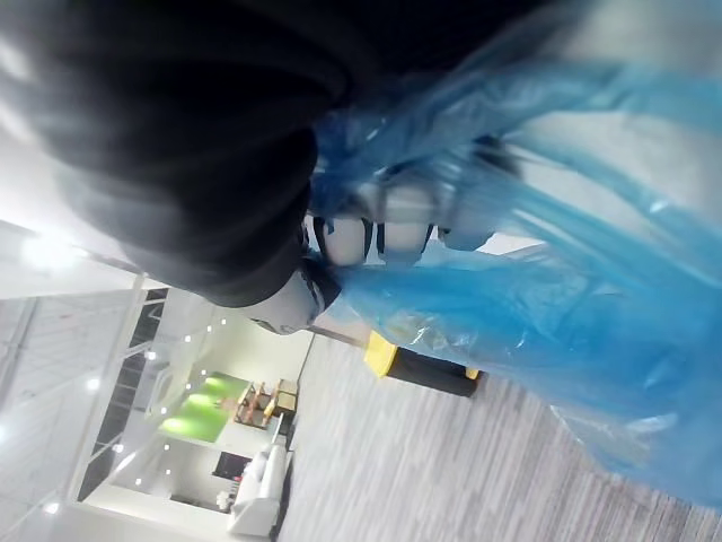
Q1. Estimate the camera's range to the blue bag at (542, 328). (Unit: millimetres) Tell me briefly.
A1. 91 millimeters or so.

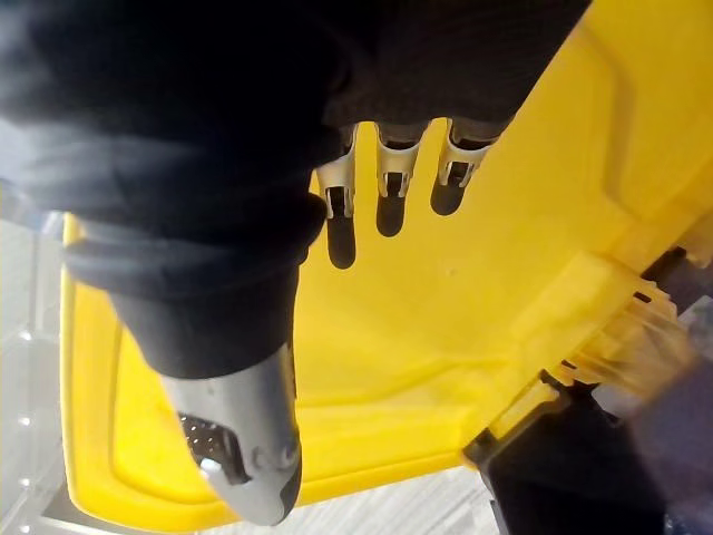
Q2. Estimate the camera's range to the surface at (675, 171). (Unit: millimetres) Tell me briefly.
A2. 218 millimeters or so.

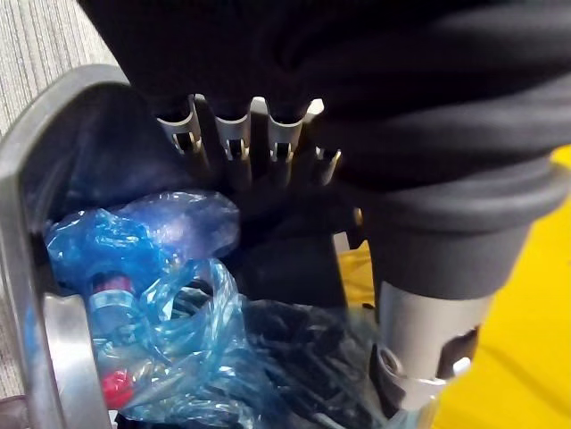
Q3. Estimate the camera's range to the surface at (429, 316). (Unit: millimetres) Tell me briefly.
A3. 98 millimeters or so.

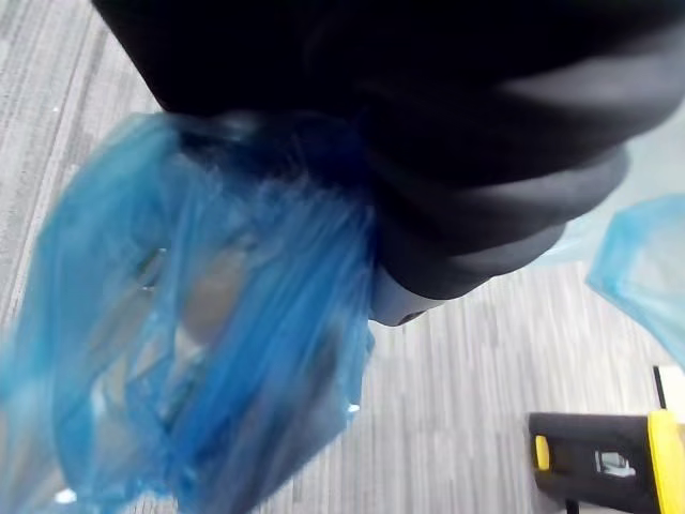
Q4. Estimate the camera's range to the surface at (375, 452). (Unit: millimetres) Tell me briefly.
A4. 825 millimeters or so.

